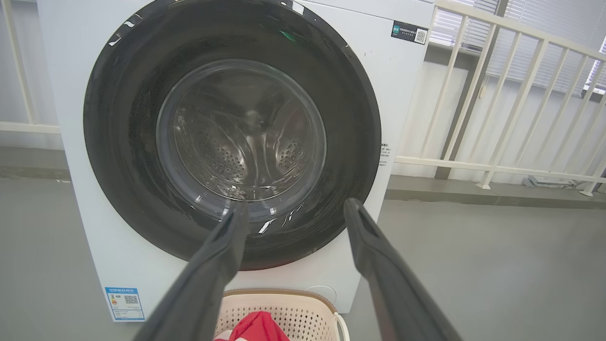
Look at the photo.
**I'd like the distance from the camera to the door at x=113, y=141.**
about 36.5 cm

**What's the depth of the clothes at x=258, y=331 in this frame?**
about 47.0 cm

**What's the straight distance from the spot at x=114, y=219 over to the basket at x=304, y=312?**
about 45.4 cm

